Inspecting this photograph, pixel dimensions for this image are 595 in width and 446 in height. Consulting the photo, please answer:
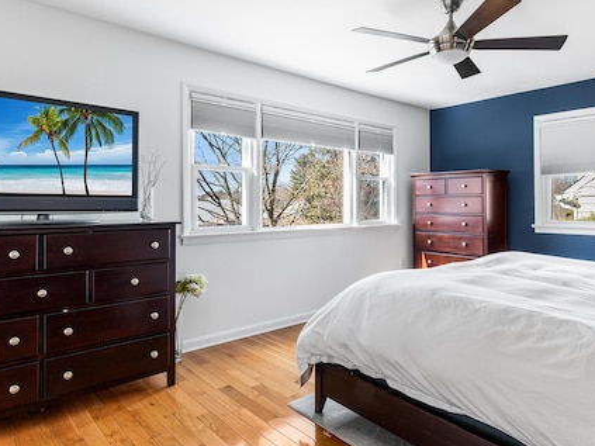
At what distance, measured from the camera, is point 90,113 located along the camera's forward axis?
2.74 m

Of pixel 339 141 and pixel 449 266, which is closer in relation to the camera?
pixel 449 266

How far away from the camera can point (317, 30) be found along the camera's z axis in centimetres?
296

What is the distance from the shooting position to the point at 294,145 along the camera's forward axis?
4.28 meters

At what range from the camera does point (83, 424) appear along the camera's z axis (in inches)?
96.1

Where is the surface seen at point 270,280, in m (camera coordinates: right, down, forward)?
(-0.23, 0.53, 4.00)

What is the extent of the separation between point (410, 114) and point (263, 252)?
273 cm

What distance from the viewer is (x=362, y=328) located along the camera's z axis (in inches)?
80.8

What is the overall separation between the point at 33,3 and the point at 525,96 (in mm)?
4513

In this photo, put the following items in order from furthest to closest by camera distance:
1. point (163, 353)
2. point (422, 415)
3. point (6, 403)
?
point (163, 353) > point (6, 403) > point (422, 415)

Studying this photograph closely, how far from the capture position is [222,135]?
148 inches

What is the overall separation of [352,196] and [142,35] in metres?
2.57

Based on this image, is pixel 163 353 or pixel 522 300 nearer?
pixel 522 300

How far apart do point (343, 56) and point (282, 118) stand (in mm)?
861

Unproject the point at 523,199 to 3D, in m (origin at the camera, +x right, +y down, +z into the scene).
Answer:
(2.55, -0.27, 4.45)

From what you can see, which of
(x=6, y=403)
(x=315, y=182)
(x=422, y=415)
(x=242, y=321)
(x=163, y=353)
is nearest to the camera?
(x=422, y=415)

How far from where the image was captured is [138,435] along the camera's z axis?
230 centimetres

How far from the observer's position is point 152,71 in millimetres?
3263

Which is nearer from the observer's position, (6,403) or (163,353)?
(6,403)

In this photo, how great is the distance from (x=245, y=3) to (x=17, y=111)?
4.79 feet

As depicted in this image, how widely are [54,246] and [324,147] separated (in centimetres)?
270

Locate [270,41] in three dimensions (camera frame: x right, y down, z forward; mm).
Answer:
(-197, -1414, 3215)

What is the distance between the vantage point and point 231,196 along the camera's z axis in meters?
3.88
